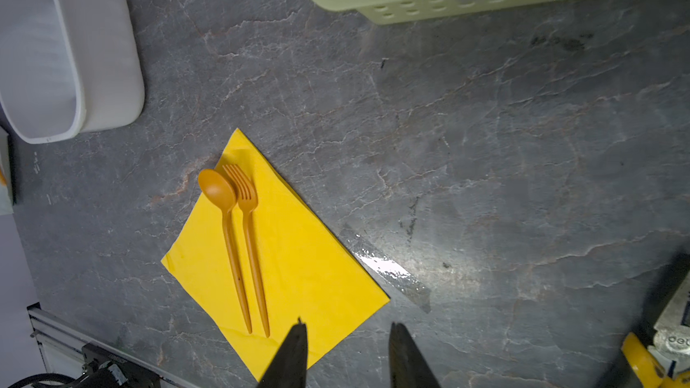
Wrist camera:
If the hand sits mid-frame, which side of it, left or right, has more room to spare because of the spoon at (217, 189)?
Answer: Right
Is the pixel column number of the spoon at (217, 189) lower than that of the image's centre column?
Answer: Yes
